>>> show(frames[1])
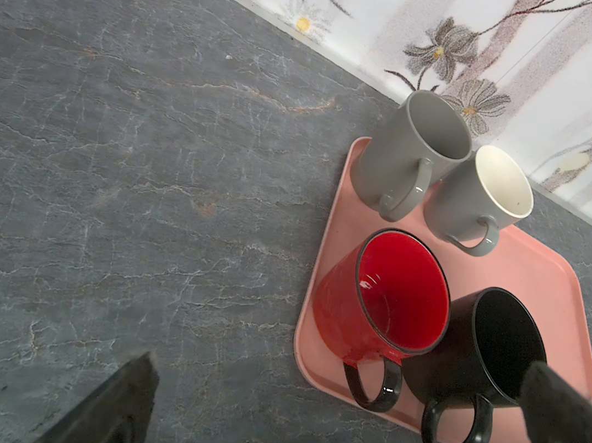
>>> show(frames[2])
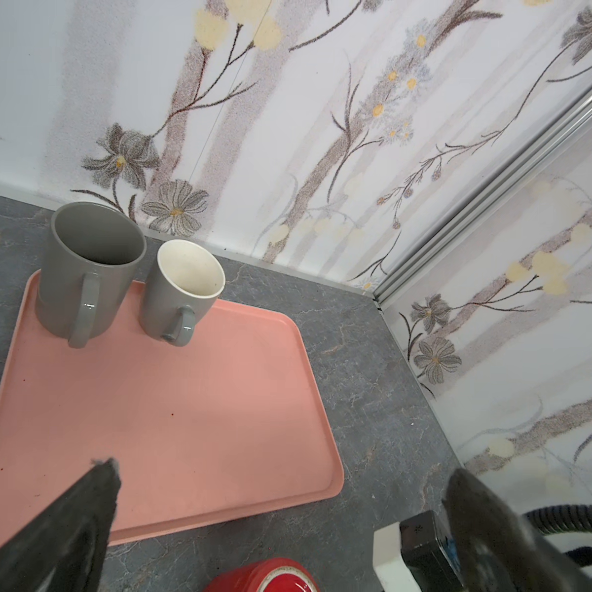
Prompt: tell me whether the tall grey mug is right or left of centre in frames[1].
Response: right

